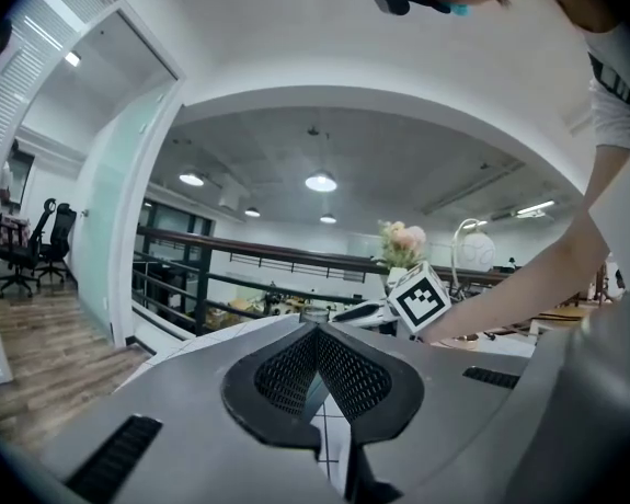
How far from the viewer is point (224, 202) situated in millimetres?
3597

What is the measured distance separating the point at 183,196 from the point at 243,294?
4919 millimetres

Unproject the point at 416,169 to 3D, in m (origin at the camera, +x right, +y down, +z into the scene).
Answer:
(2.316, -1.853, 3.158)

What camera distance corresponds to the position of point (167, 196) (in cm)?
321.7

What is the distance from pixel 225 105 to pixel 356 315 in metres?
1.74

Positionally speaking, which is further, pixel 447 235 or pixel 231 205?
pixel 447 235

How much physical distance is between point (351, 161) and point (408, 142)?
1282 millimetres

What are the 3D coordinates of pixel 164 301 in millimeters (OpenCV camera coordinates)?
(-4207, 1458, 3633)

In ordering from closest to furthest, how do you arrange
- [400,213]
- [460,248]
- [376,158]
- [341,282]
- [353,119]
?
[460,248] → [353,119] → [376,158] → [400,213] → [341,282]

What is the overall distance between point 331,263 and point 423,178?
13.554ft

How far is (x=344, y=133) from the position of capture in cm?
249.6

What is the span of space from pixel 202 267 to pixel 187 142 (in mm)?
3873

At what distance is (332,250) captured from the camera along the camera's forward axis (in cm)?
625.6

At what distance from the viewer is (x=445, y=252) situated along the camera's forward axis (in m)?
5.47

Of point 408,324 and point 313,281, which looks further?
point 313,281

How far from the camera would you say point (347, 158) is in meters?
3.26

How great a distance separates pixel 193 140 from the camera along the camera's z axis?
9.033 feet

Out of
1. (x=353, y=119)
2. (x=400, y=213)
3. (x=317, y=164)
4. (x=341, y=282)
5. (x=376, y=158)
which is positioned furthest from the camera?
(x=341, y=282)

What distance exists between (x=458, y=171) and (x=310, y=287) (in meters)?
5.81

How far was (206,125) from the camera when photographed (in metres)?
2.34

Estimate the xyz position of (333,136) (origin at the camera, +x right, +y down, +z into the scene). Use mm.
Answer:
(345, -2102, 2616)

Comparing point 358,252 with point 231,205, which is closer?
point 231,205

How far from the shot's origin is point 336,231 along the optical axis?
6.37m
